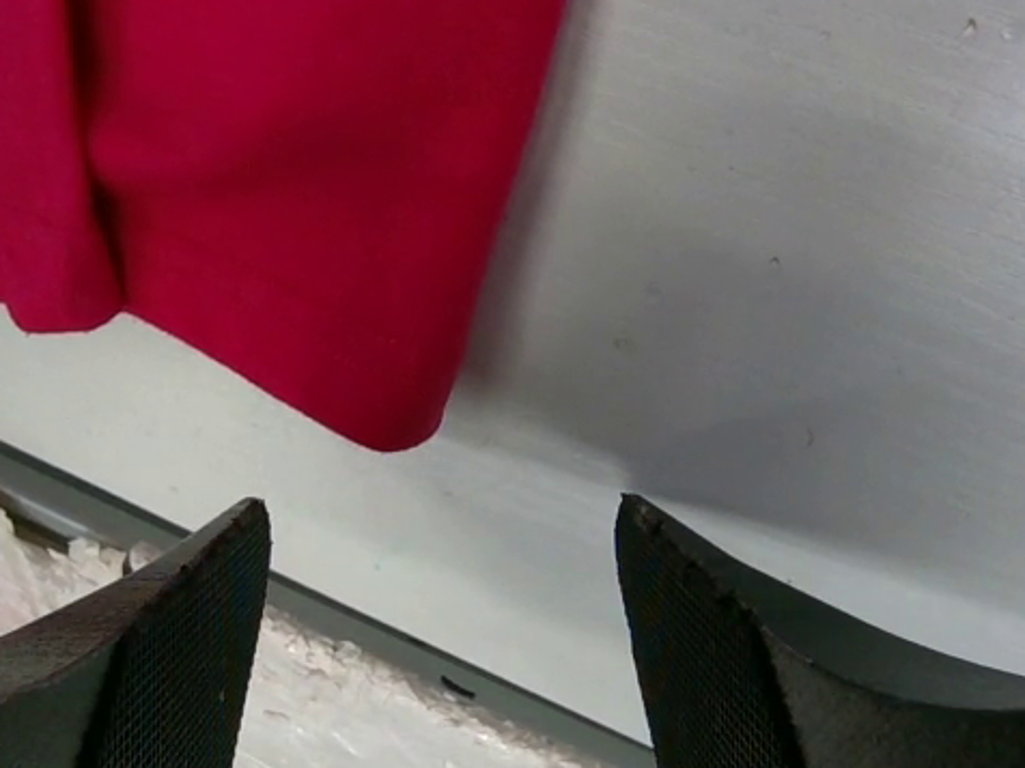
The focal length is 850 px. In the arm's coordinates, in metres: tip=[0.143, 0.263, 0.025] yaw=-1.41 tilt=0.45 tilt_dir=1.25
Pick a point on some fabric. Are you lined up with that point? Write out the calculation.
Fabric: at (289, 82)
Where the gripper would land: (483, 435)
Gap right in the image ~ -0.024 m
Gap up in the image ~ 0.068 m
Image right, in the arm's axes = (cos(yaw), sin(yaw)) = (cos(-1.41), sin(-1.41)) = (0.160, -0.987)
Image up, in the arm's axes = (-sin(yaw), cos(yaw)) = (0.987, 0.160)
Move = gap right * image right + gap up * image up = -0.024 * (0.160, -0.987) + 0.068 * (0.987, 0.160) = (0.063, 0.035) m
New position = tip + move = (0.143, 0.263) + (0.063, 0.035) = (0.206, 0.298) m
Distance to move = sqrt(0.063**2 + 0.035**2) = 0.072 m
Lined up (within 0.02 m)? 0.072 >= 0.02, so no
